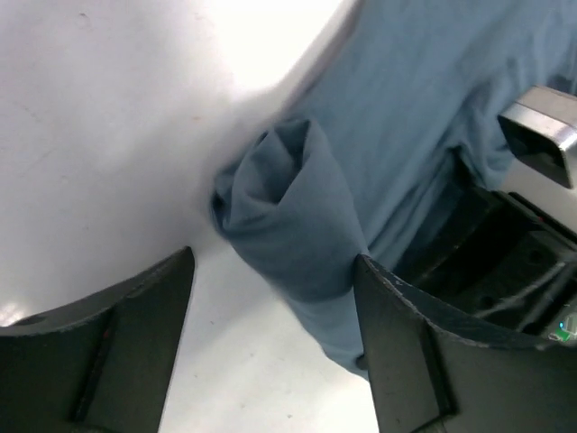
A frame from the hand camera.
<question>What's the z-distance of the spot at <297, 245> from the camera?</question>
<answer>14.3 cm</answer>
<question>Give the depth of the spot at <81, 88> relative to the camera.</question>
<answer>11.0 cm</answer>
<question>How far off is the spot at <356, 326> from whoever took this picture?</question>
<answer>17.4 cm</answer>
